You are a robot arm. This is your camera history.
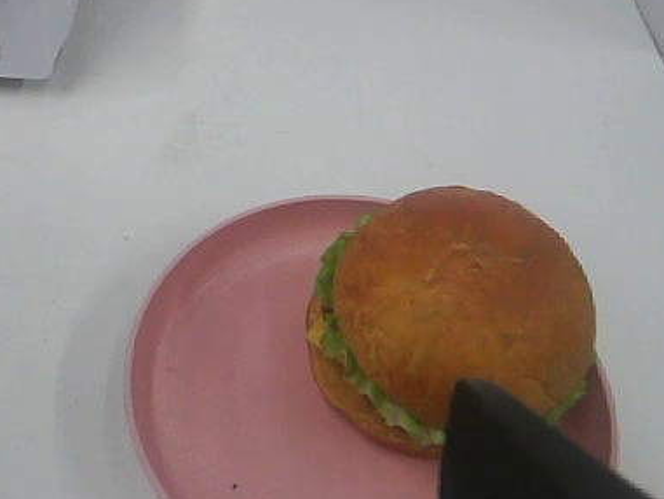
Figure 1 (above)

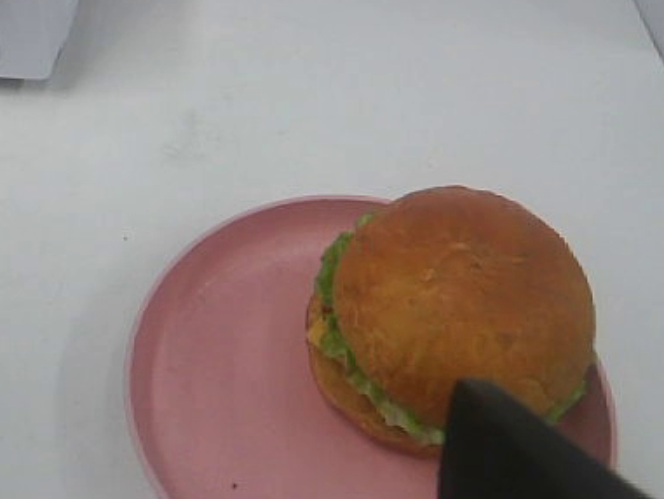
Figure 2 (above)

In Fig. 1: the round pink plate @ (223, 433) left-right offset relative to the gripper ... 12 millimetres to the right
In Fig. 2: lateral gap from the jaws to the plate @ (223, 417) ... 12 millimetres to the right
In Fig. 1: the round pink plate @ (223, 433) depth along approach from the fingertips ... 219 millimetres
